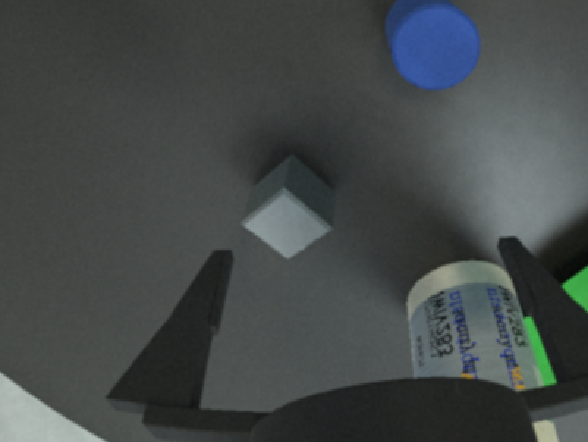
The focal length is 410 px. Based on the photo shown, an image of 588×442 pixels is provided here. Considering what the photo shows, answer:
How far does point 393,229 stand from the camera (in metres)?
0.188

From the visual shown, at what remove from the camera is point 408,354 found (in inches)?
10.08

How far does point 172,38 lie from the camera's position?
0.142 meters

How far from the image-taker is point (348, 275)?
0.211m

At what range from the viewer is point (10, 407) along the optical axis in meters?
0.418

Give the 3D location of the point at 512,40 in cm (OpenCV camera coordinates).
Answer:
(7.8, -6.5, 12.4)

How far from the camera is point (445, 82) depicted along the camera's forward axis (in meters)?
0.112

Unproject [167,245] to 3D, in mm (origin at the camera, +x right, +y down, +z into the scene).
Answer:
(-67, 14, 214)

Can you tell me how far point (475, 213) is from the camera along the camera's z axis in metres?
0.176

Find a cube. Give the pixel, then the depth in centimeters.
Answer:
(289, 207), 15.3 centimeters

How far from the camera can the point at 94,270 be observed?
0.239 m

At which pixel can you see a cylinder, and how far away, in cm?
(431, 40), 10.4 cm
